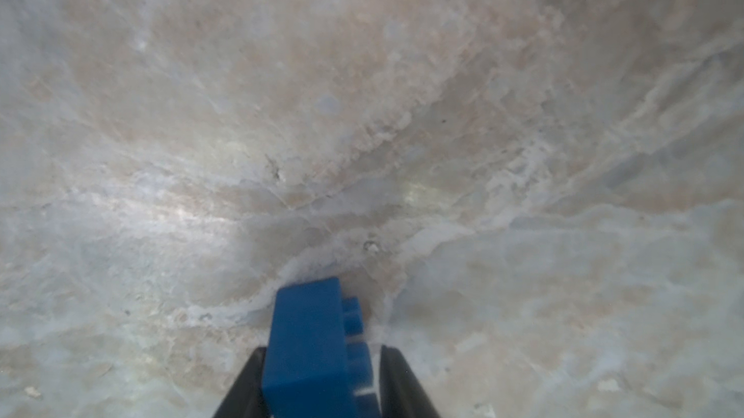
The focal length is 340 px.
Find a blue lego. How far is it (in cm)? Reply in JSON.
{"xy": [316, 367], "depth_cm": 7.6}
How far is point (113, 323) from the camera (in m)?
0.106
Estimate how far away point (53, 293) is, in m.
0.103
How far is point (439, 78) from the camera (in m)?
0.086
